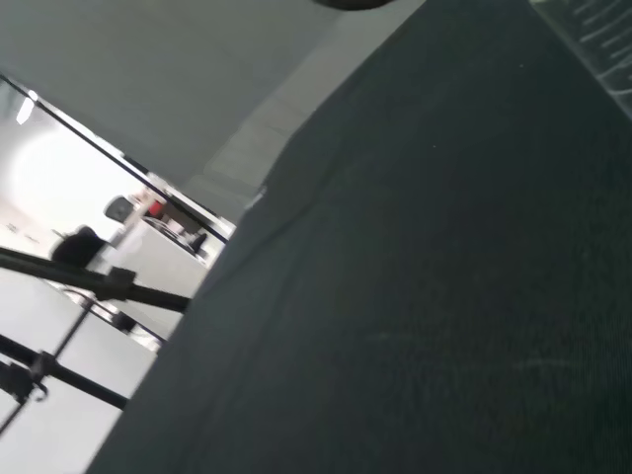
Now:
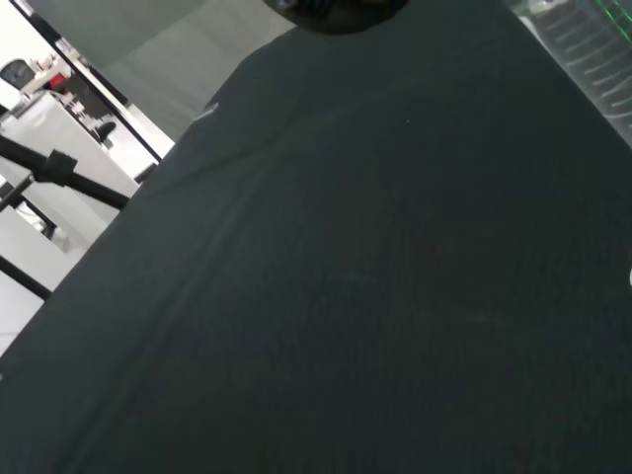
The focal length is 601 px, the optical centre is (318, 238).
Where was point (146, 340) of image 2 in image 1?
[192, 454]
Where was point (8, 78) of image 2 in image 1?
[112, 215]
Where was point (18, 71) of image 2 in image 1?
[120, 207]
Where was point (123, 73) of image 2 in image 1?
[203, 185]
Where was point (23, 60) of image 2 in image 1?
[123, 197]
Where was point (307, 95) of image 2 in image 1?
[343, 152]
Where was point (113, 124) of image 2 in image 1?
[204, 236]
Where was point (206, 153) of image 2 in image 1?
[256, 236]
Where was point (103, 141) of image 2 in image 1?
[197, 253]
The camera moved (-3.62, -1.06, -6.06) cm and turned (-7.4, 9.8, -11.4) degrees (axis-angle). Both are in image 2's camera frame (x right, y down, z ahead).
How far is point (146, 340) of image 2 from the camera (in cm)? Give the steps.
Same point in image 1: (192, 454)
Lens distortion: small
With the camera's turn undone = (192, 454) rotated by (7.4, -9.8, 11.4) degrees = (52, 340)
Shift in x = 52 - 146 = -94 px
Pixels from centre = 52 - 318 = -266 px
Depth = (focal length × move right - pixels from centre × move ahead) / shift = (601 × (-3.62) - (-266) × (-6.06)) / (-94) = (-2175.62 - 1611.96) / (-94) = -3787.58 / (-94) = 40.3 cm
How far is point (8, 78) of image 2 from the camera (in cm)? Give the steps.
Same point in image 1: (112, 215)
Lens distortion: small
With the camera's turn undone = (112, 215) rotated by (7.4, -9.8, 11.4) degrees = (2, 76)
Shift in x = 2 - 8 = -6 px, too small to triangulate
Depth ≈ 559.6 cm
